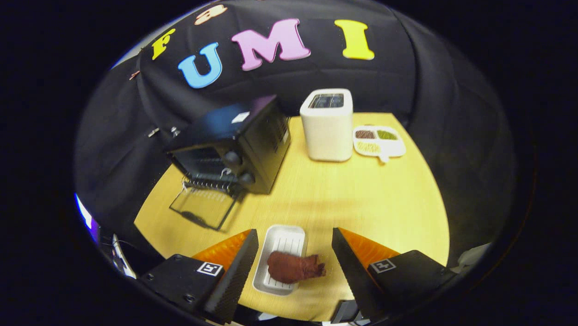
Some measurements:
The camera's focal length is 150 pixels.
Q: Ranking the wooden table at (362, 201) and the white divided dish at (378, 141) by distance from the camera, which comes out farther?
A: the white divided dish
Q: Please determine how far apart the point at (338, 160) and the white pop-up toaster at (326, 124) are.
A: 11 cm
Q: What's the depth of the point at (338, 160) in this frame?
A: 37 cm
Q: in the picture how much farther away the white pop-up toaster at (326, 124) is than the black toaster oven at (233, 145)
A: 6 cm
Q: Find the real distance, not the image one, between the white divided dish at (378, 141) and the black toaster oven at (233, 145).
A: 38 cm
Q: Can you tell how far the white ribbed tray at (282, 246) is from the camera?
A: 24 cm
